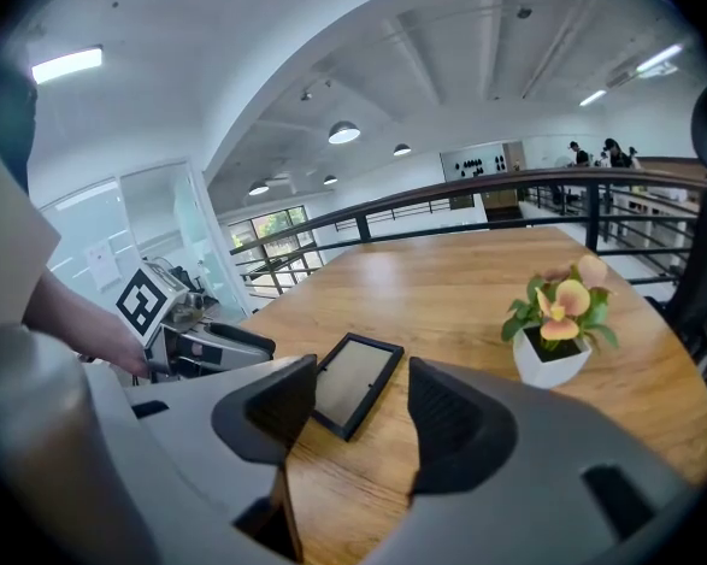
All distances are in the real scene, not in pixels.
How far are the point at (345, 219) and the point at (501, 325) from each other? Round it. Tell me briefly. Answer: About 1.1 m apart.
Using depth, how far is the point at (225, 364) from the point at (212, 177)? Round it. Tell me briefly. Answer: approx 3.0 m
What's the distance from my viewpoint to the point at (345, 219)? Round it. Tell me briefly. Answer: The camera is 1.1 m from the point at (345, 219).
I'd like the distance from the camera to the point at (496, 198). Round it. Tell me briefly. Answer: 4.1 m, roughly.
Which lies at a shorter distance from the camera: the point at (227, 188) or the point at (212, 177)? Tell me briefly. Answer: The point at (212, 177) is nearer.
